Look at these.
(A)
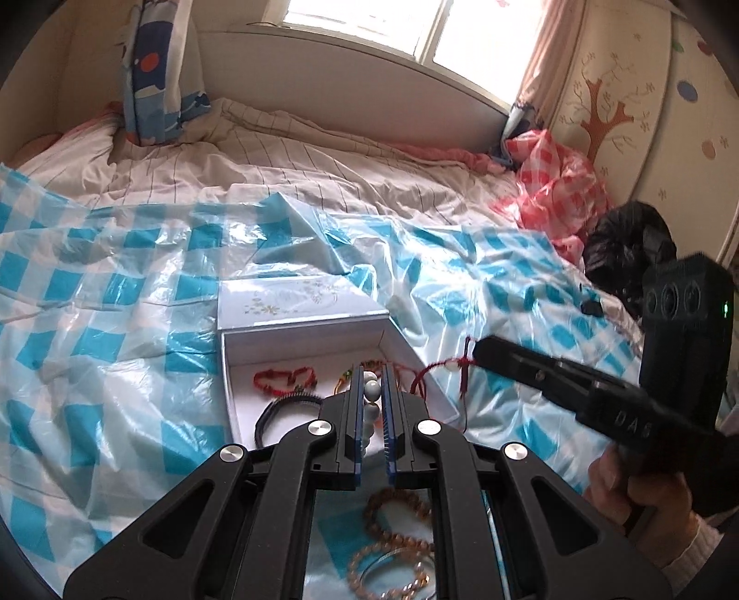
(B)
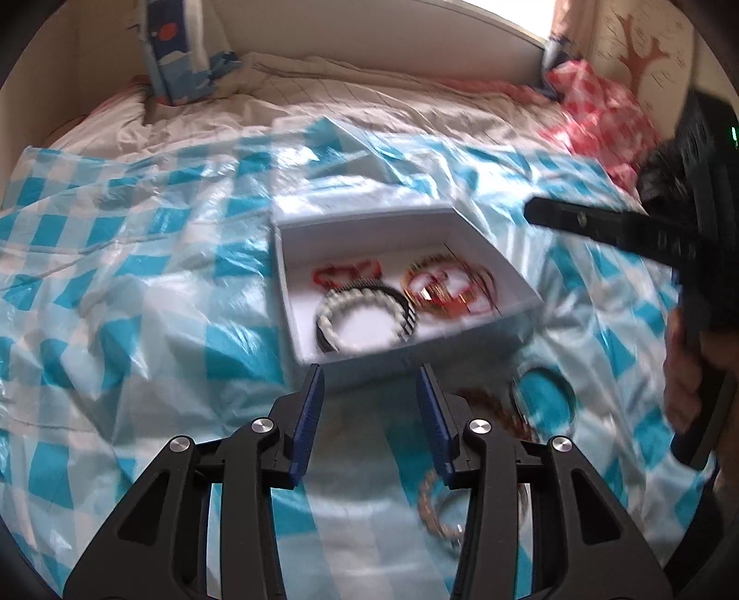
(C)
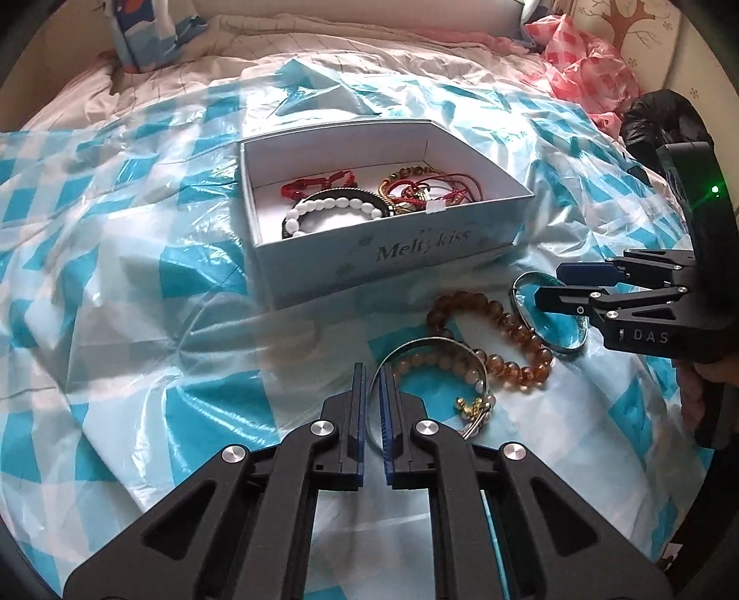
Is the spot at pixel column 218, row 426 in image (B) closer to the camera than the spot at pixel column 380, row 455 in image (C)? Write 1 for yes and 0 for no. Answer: 0
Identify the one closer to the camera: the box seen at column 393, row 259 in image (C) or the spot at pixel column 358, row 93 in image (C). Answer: the box seen at column 393, row 259 in image (C)
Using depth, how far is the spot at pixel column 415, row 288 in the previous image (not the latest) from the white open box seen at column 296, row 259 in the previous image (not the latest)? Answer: 11.1 centimeters
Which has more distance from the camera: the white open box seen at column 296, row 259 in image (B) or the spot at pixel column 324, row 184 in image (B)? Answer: the spot at pixel column 324, row 184 in image (B)
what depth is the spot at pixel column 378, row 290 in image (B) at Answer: 23.7 centimeters
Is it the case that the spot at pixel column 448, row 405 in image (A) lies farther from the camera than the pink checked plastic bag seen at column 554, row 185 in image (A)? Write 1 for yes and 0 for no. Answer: 0
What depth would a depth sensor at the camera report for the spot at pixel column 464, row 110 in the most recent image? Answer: 34.9 centimeters
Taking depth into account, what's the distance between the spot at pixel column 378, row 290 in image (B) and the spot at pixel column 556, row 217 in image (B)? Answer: 15.0 centimeters
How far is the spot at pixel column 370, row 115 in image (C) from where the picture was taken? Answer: 33.3 centimeters
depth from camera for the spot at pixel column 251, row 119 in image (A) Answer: 71.6 centimeters
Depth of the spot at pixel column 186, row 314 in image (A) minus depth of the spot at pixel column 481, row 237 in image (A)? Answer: -39.5 centimeters
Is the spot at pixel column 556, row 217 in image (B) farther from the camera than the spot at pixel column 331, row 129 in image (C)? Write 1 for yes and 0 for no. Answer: 0
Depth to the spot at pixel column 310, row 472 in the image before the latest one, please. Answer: 14.4 centimeters
